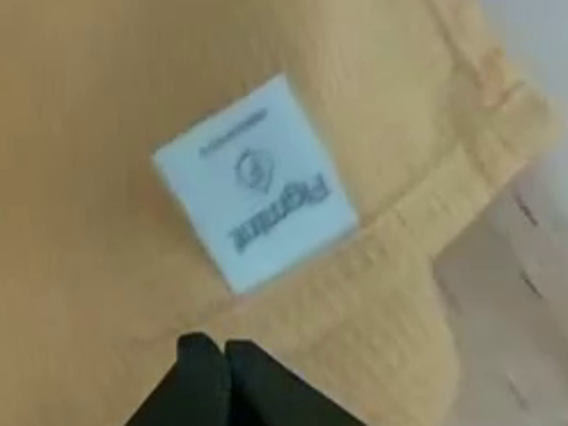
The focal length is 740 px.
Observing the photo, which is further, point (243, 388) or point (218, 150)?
point (218, 150)

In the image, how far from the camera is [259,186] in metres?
0.15

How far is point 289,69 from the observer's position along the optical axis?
0.15 meters

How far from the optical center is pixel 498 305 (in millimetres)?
168

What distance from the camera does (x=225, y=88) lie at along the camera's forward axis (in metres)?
0.15

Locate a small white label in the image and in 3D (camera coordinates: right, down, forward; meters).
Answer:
(255, 179), at (-0.006, -0.007, 0.152)

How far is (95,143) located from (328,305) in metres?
0.06

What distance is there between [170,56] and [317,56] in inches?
1.15

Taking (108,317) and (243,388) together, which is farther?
(108,317)

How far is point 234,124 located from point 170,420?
3.35 inches

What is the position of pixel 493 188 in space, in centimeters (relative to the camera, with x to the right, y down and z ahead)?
(4.3, -0.5, 16.4)

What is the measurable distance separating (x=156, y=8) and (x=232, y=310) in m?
0.06

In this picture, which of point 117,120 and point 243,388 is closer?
point 243,388

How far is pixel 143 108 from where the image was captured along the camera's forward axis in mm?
149

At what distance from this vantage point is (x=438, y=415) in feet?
0.53

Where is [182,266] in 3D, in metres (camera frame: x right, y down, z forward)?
(-0.021, 0.011, 0.151)

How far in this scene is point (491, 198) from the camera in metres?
0.16

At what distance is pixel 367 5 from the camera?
0.516 ft
